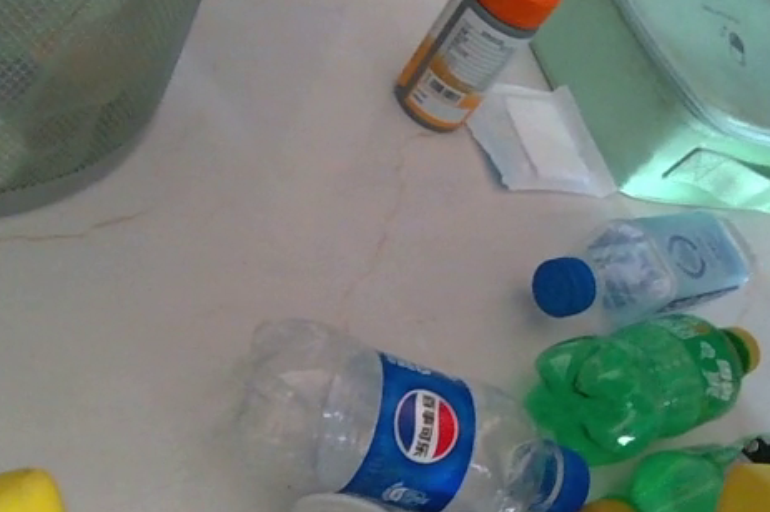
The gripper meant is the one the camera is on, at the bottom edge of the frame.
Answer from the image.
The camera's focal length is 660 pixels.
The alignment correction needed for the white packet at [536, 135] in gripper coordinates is 11 cm right and 5 cm down.
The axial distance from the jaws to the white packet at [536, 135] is 39 cm.
